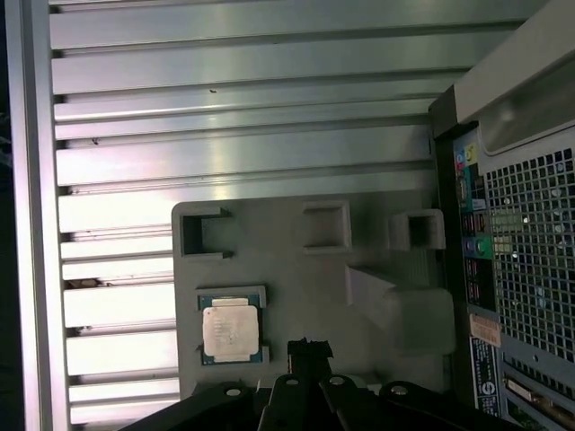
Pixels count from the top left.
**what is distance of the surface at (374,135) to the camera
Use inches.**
12.0in.

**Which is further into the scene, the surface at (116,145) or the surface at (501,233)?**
The surface at (116,145).

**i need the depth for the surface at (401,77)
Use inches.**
12.1in.

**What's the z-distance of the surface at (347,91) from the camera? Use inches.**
12.1in.

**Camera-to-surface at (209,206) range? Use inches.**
11.6in.

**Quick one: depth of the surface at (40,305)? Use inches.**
11.6in.

